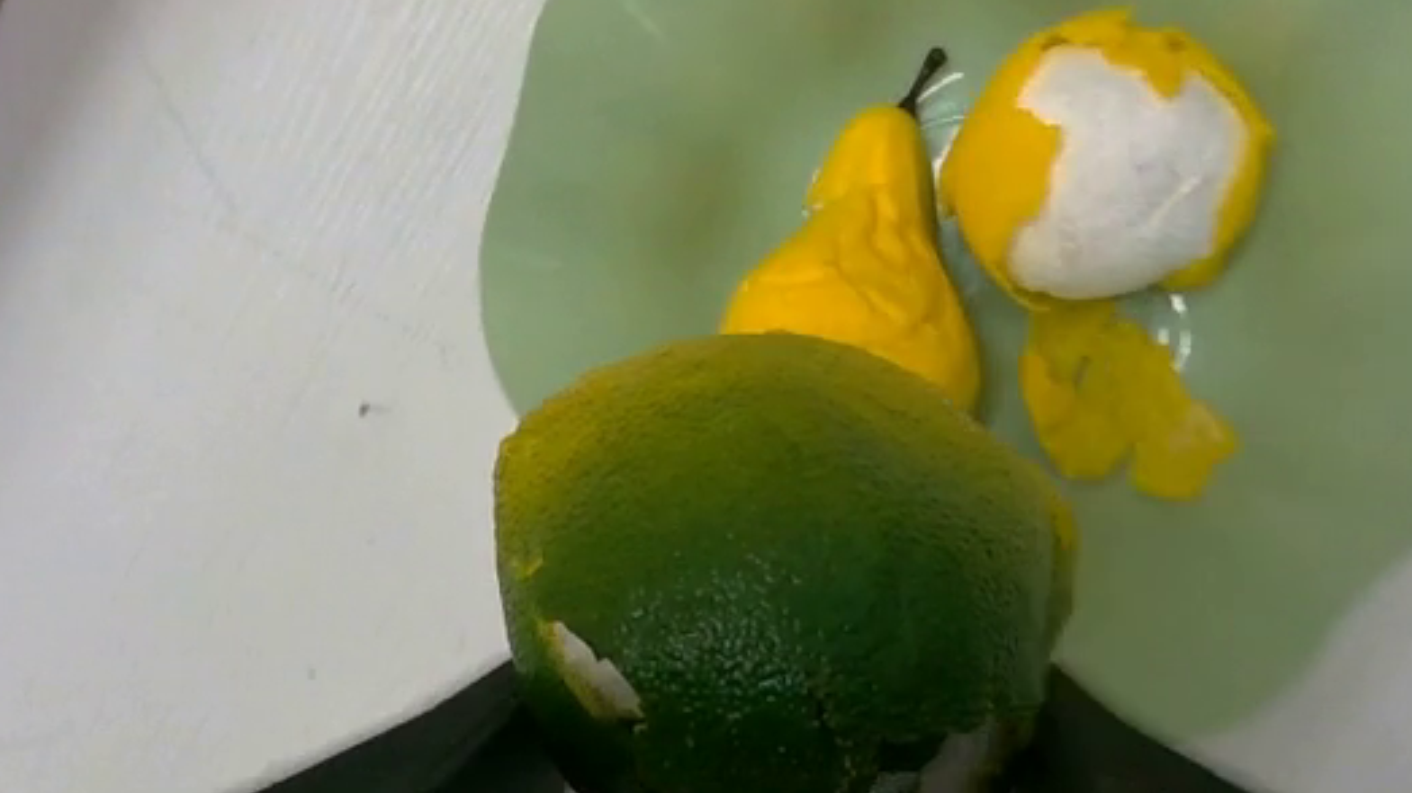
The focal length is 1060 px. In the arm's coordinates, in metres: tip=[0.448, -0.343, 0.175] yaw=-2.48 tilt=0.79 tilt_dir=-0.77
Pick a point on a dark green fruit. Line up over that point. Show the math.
Dark green fruit: pixel (778, 594)
Spot straight below the gripper: (786, 657)
Error right in the picture ≈ 0.009 m
Error up in the picture ≈ 0.017 m
Picture right, in the arm's axes = (cos(yaw), sin(yaw)) = (cos(-2.48), sin(-2.48)) = (-0.789, -0.614)
Picture up, in the arm's axes = (-sin(yaw), cos(yaw)) = (0.614, -0.789)
Move = error right × picture right + error up × picture up = 0.009 × (-0.789, -0.614) + 0.017 × (0.614, -0.789) = (0.003, -0.019) m
Goal = tip + move = (0.448, -0.343) + (0.003, -0.019) = (0.451, -0.362) m
Length of the move = √(0.003² + (-0.019)²) = 0.019 m
Already lined up (within 0.02 m)? 0.019 < 0.02, so yes
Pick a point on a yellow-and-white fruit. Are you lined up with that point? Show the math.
Yellow-and-white fruit: pixel (1116, 165)
Spot straight below the gripper: (786, 657)
Error right in the picture ≈ 0.054 m
Error up in the picture ≈ 0.087 m
Picture right, in the arm's axes = (cos(yaw), sin(yaw)) = (cos(-2.48), sin(-2.48)) = (-0.789, -0.614)
Picture up, in the arm's axes = (-sin(yaw), cos(yaw)) = (0.614, -0.789)
Move = error right × picture right + error up × picture up = 0.054 × (-0.789, -0.614) + 0.087 × (0.614, -0.789) = (0.011, -0.102) m
Goal = tip + move = (0.448, -0.343) + (0.011, -0.102) = (0.459, -0.445) m
Length of the move = √(0.011² + (-0.102)²) = 0.103 m
Lined up (within 0.02 m)? 0.103 ≥ 0.02, so no
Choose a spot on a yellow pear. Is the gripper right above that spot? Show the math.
Yellow pear: pixel (859, 273)
Spot straight below the gripper: (786, 657)
Error right in the picture ≈ -0.001 m
Error up in the picture ≈ 0.065 m
Picture right, in the arm's axes = (cos(yaw), sin(yaw)) = (cos(-2.48), sin(-2.48)) = (-0.789, -0.614)
Picture up, in the arm's axes = (-sin(yaw), cos(yaw)) = (0.614, -0.789)
Move = error right × picture right + error up × picture up = -0.001 × (-0.789, -0.614) + 0.065 × (0.614, -0.789) = (0.041, -0.051) m
Goal = tip + move = (0.448, -0.343) + (0.041, -0.051) = (0.489, -0.394) m
Length of the move = √(0.041² + (-0.051)²) = 0.065 m
Lined up (within 0.02 m)? 0.065 ≥ 0.02, so no
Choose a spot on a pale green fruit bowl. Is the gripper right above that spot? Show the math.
Pale green fruit bowl: pixel (1386, 287)
Spot straight below the gripper: (786, 657)
Error right in the picture ≈ 0.113 m
Error up in the picture ≈ 0.062 m
Picture right, in the arm's axes = (cos(yaw), sin(yaw)) = (cos(-2.48), sin(-2.48)) = (-0.789, -0.614)
Picture up, in the arm's axes = (-sin(yaw), cos(yaw)) = (0.614, -0.789)
Move = error right × picture right + error up × picture up = 0.113 × (-0.789, -0.614) + 0.062 × (0.614, -0.789) = (-0.051, -0.118) m
Goal = tip + move = (0.448, -0.343) + (-0.051, -0.118) = (0.397, -0.461) m
Length of the move = √((-0.051)² + (-0.118)²) = 0.129 m
Lined up (within 0.02 m)? 0.129 ≥ 0.02, so no
